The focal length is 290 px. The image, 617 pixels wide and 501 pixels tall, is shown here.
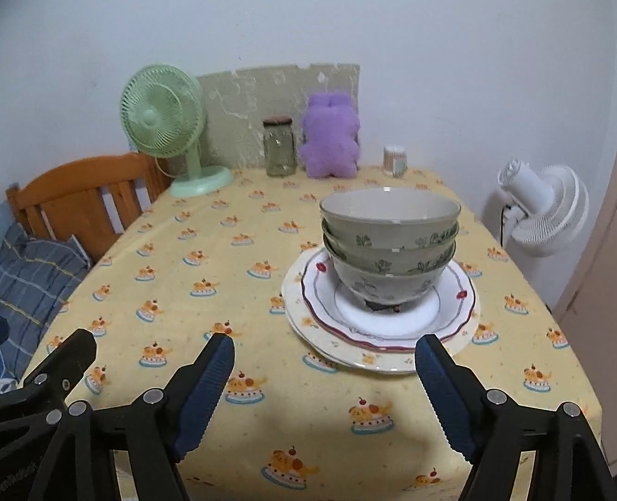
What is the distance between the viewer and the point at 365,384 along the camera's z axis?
0.238 m

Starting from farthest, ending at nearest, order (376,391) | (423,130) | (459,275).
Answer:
(423,130) > (459,275) > (376,391)

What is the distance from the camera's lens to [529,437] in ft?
0.163

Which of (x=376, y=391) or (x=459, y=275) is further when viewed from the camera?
(x=459, y=275)

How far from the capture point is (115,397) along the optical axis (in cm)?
21.9

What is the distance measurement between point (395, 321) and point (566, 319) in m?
1.309

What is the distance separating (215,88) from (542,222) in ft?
3.063

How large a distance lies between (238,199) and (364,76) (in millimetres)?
445

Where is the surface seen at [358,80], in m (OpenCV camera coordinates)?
(0.122, -0.435, 0.632)

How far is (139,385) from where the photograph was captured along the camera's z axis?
0.235 metres

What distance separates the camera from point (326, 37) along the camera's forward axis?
0.572m

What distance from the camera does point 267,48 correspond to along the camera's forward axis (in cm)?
59.0

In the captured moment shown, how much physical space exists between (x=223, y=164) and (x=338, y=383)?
2.289ft

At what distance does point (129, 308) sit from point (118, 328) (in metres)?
0.037

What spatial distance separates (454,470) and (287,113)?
2.541 ft

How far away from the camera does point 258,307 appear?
0.328 metres

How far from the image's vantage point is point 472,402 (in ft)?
0.215

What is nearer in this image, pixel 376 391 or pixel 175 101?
pixel 376 391

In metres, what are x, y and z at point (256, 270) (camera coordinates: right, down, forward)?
(-0.072, 0.027, 0.389)

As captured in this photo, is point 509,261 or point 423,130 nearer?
point 509,261

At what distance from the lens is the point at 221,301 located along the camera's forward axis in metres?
0.338

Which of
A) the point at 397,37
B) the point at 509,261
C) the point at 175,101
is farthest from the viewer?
the point at 397,37

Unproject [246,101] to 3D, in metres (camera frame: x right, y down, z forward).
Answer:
(-0.168, -0.392, 0.672)
